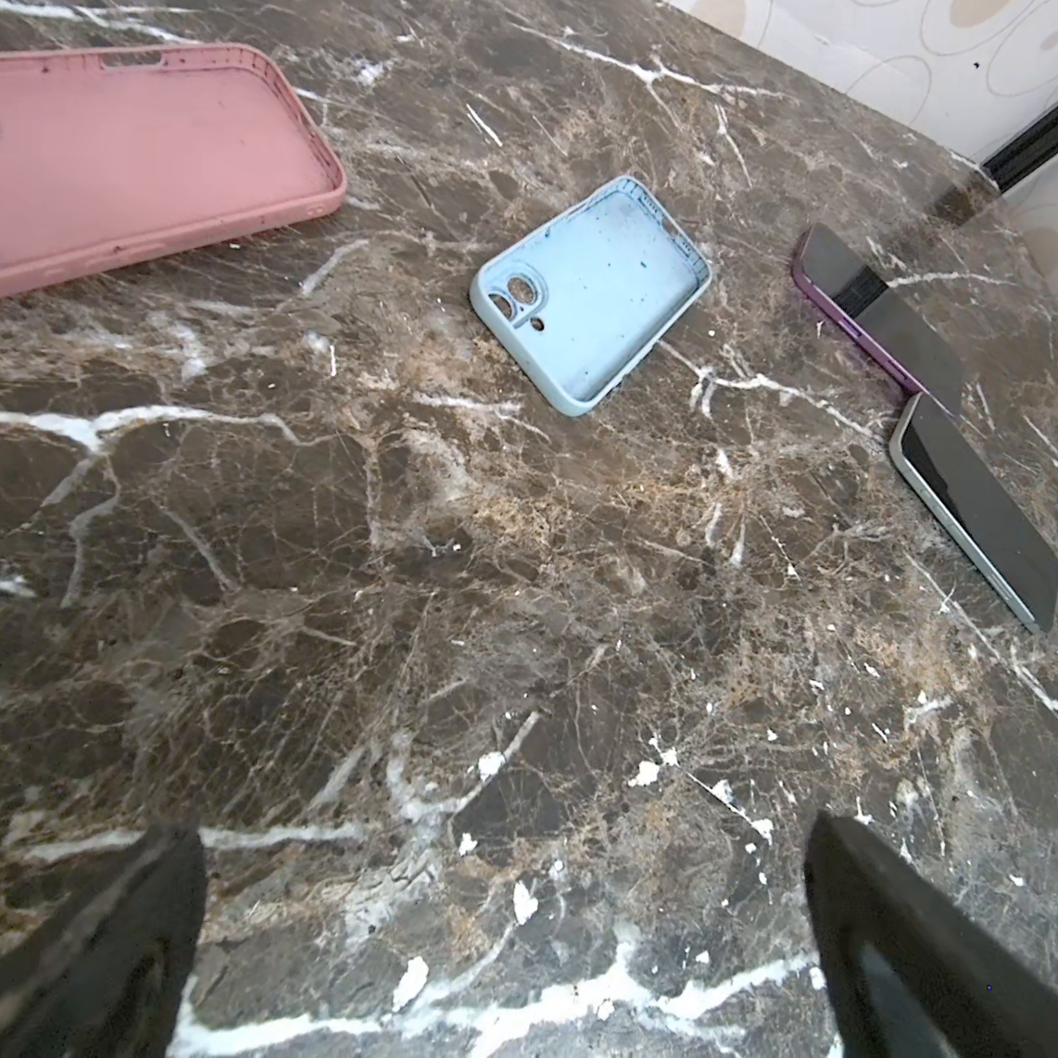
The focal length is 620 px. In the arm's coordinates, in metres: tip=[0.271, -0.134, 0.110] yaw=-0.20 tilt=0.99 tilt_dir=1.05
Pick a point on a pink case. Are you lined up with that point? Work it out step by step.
Pink case: pixel (141, 152)
Where the gripper would land, going straight down: (346, 849)
Gap right in the image ≈ -0.097 m
Gap up in the image ≈ 0.209 m
Image right, in the arm's axes = (cos(yaw), sin(yaw)) = (cos(-0.20), sin(-0.20)) = (0.980, -0.199)
Image up, in the arm's axes = (-sin(yaw), cos(yaw)) = (0.199, 0.980)
Move = gap right * image right + gap up * image up = -0.097 * (0.980, -0.199) + 0.209 * (0.199, 0.980) = (-0.053, 0.224) m
Goal = tip + move = (0.271, -0.134) + (-0.053, 0.224) = (0.218, 0.090) m
Length of the move = sqrt((-0.053)^2 + 0.224^2) = 0.230 m
Lined up (within 0.02 m)? 0.230 >= 0.02, so no
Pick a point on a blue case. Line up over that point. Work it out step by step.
Blue case: pixel (610, 268)
Where the gripper would land, going straight down: (346, 849)
Gap right in the image ≈ 0.108 m
Gap up in the image ≈ 0.244 m
Image right, in the arm's axes = (cos(yaw), sin(yaw)) = (cos(-0.20), sin(-0.20)) = (0.980, -0.199)
Image up, in the arm's axes = (-sin(yaw), cos(yaw)) = (0.199, 0.980)
Move = gap right * image right + gap up * image up = 0.108 * (0.980, -0.199) + 0.244 * (0.199, 0.980) = (0.154, 0.218) m
Goal = tip + move = (0.271, -0.134) + (0.154, 0.218) = (0.425, 0.084) m
Length of the move = sqrt(0.154^2 + 0.218^2) = 0.267 m
Lined up already (within 0.02 m)? 0.267 >= 0.02, so no
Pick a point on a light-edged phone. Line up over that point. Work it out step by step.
Light-edged phone: pixel (938, 461)
Where the gripper would land, going straight down: (346, 849)
Gap right in the image ≈ 0.338 m
Gap up in the image ≈ 0.190 m
Image right, in the arm's axes = (cos(yaw), sin(yaw)) = (cos(-0.20), sin(-0.20)) = (0.980, -0.199)
Image up, in the arm's axes = (-sin(yaw), cos(yaw)) = (0.199, 0.980)
Move = gap right * image right + gap up * image up = 0.338 * (0.980, -0.199) + 0.190 * (0.199, 0.980) = (0.369, 0.119) m
Goal = tip + move = (0.271, -0.134) + (0.369, 0.119) = (0.640, -0.015) m
Length of the move = sqrt(0.369^2 + 0.119^2) = 0.388 m
Lined up already (within 0.02 m)? 0.388 >= 0.02, so no
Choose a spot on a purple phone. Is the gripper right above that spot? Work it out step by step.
Purple phone: pixel (833, 276)
Where the gripper would land, going straight down: (346, 849)
Gap right in the image ≈ 0.284 m
Gap up in the image ≈ 0.306 m
Image right, in the arm's axes = (cos(yaw), sin(yaw)) = (cos(-0.20), sin(-0.20)) = (0.980, -0.199)
Image up, in the arm's axes = (-sin(yaw), cos(yaw)) = (0.199, 0.980)
Move = gap right * image right + gap up * image up = 0.284 * (0.980, -0.199) + 0.306 * (0.199, 0.980) = (0.339, 0.243) m
Goal = tip + move = (0.271, -0.134) + (0.339, 0.243) = (0.610, 0.109) m
Length of the move = sqrt(0.339^2 + 0.243^2) = 0.417 m
Lined up (within 0.02 m)? 0.417 >= 0.02, so no
